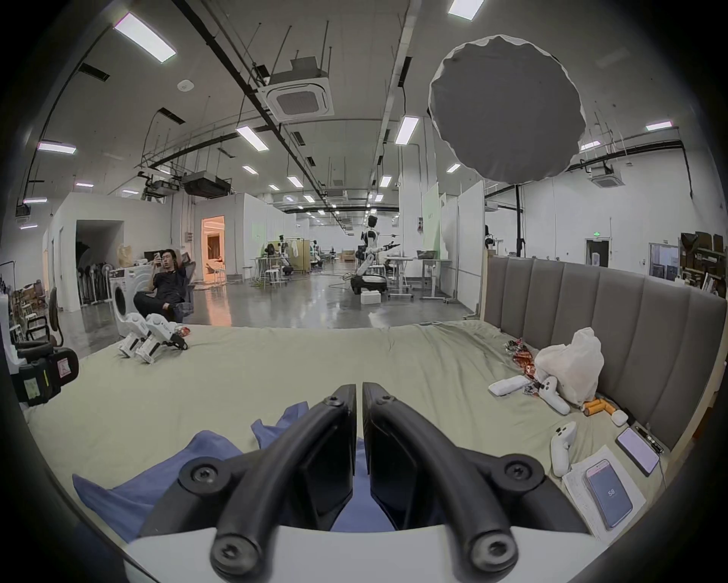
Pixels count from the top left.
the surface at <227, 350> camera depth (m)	0.734
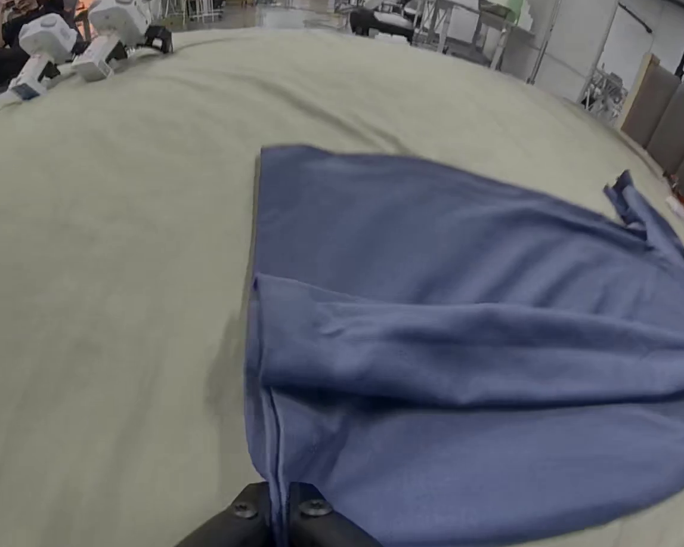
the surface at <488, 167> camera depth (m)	0.327
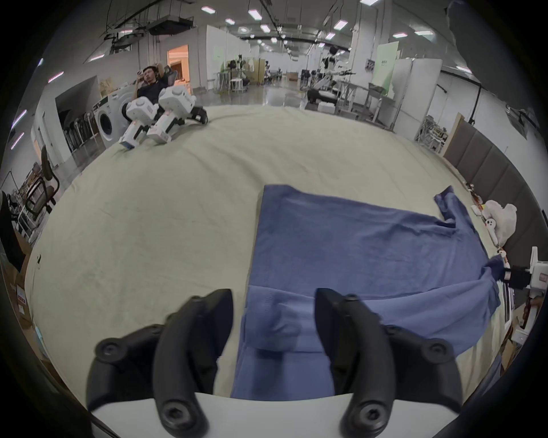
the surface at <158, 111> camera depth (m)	0.458
